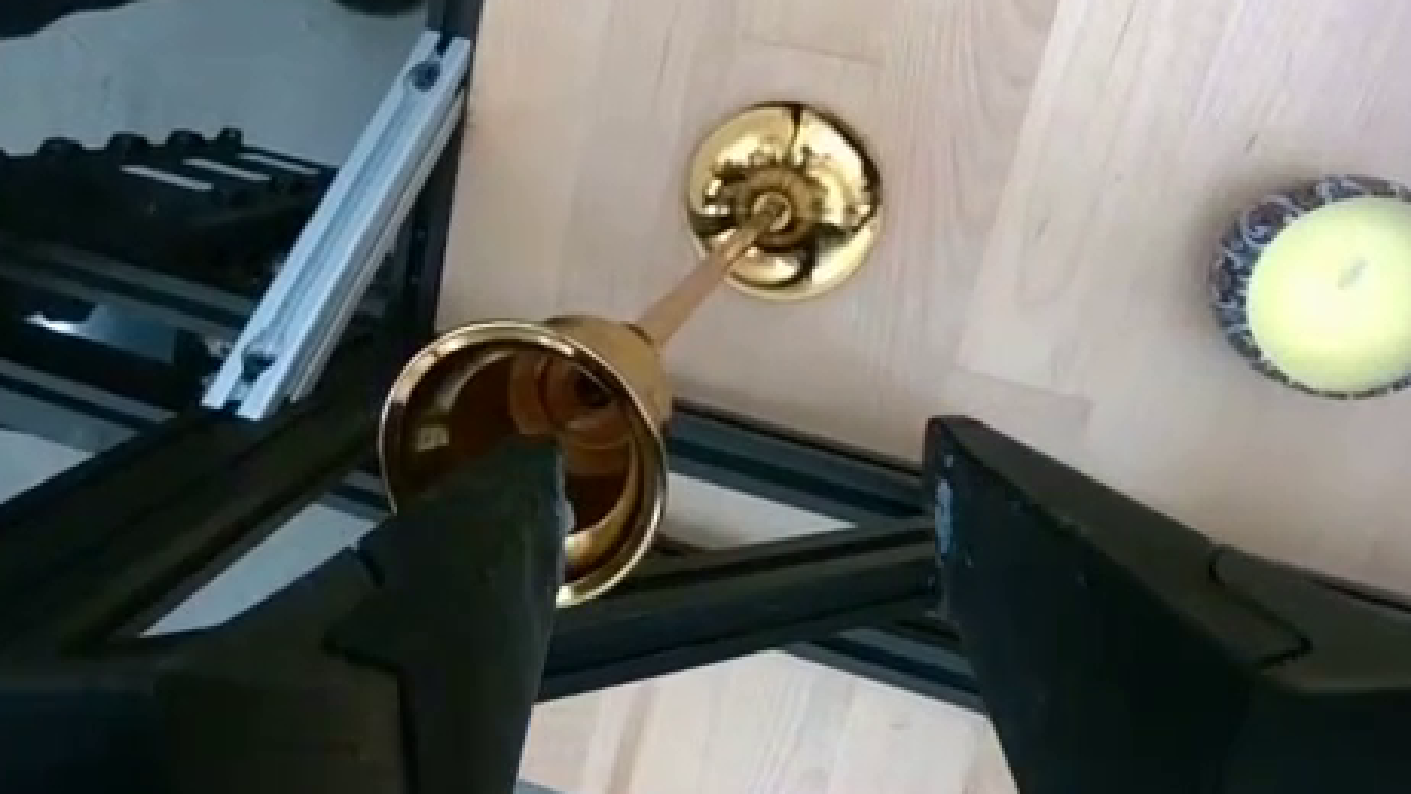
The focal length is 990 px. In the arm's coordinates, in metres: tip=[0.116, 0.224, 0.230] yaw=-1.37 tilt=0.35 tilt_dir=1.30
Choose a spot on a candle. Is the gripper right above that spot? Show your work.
Candle: at (1351, 267)
Spot straight below the gripper: (899, 212)
Gap right in the picture: about 0.123 m
Gap up in the picture: about -0.007 m
Picture right, in the arm's axes = (cos(yaw), sin(yaw)) = (cos(-1.37), sin(-1.37)) = (0.199, -0.980)
Picture up, in the arm's axes = (-sin(yaw), cos(yaw)) = (0.980, 0.199)
Move = gap right * picture right + gap up * picture up = 0.123 * (0.199, -0.980) + (-0.007) * (0.980, 0.199) = (0.018, -0.122) m
Goal = tip + move = (0.116, 0.224) + (0.018, -0.122) = (0.134, 0.102) m
Length of the move = sqrt(0.018^2 + (-0.122)^2) = 0.123 m
Lined up (within 0.02 m)? 0.123 >= 0.02, so no
